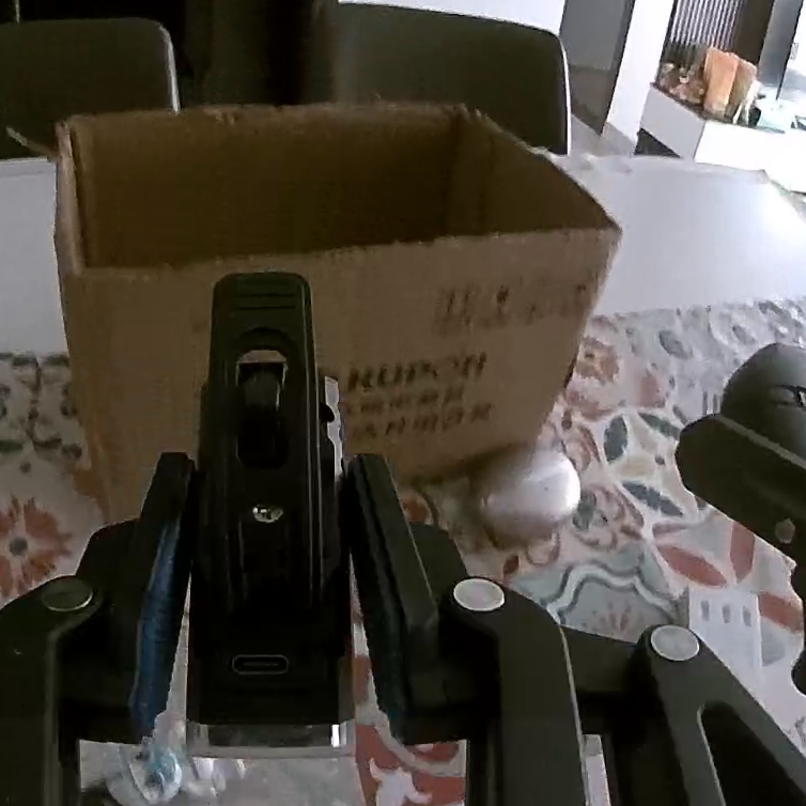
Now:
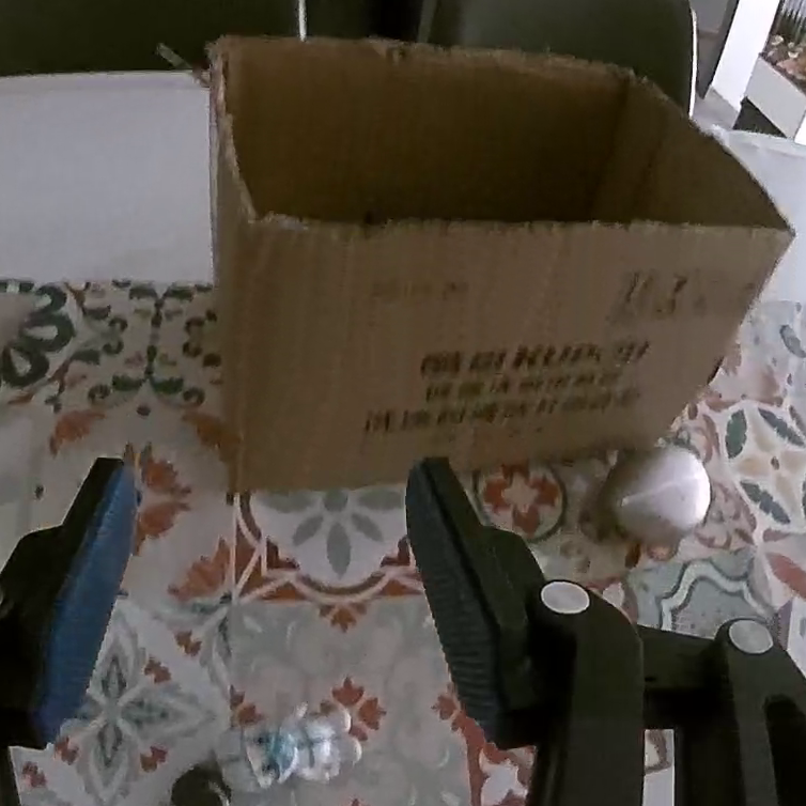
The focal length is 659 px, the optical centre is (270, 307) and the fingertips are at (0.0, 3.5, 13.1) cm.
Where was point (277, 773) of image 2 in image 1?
[161, 788]
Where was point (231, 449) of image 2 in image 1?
[102, 496]
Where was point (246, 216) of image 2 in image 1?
[74, 269]
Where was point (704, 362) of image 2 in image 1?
[555, 368]
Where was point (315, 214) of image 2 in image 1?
[135, 262]
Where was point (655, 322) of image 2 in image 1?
[486, 333]
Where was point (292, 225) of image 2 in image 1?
[113, 273]
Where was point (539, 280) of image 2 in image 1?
[351, 303]
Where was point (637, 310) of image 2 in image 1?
[463, 323]
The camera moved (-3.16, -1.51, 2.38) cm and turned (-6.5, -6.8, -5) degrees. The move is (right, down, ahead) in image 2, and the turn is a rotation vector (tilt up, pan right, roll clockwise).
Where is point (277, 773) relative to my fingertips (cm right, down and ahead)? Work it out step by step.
In image 1: (161, 788)
Lens distortion: large, but it mostly cancels out here
Without the rotation = (161, 788) rotated by (6.5, 6.8, 5) degrees = (210, 669)
Shift in y = 669 − 773 = -104 px
Pixels from centre = 669 − 307 = 362 px
Depth = (focal length × move down − pixels from centre × move ahead) / shift = (659 × (-1.51) − 362 × 2.38) / (-104) = (-995.09 − 861.56) / (-104) = -1856.65 / (-104) = 17.9 cm
Right of the camera ≈ 0.2 cm
Down from the camera ≈ 15.5 cm
Offset = (right, down, depth) − fingertips = (0.2, 15.5, 17.9) − (0.0, 3.5, 13.1) = (0.2, 12.0, 4.8) cm
Between the fingers? no
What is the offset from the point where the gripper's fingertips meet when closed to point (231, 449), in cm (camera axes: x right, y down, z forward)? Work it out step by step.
In image 1: (102, 496)
Lens distortion: too large to triangulate
Depth by eye ≈ 26.6 cm
Right of the camera = (x − centre x) × depth / focal length = (231 − 270) × 26.6 / 659 = -1.6 cm
Down from the camera = (y − centre y) × depth / focal length = (449 − 307) × 26.6 / 659 = 5.7 cm
Offset = (right, down, depth) − fingertips = (-1.6, 5.7, 26.6) − (0.0, 3.5, 13.1) = (-1.6, 2.2, 13.5) cm
Between the fingers? no
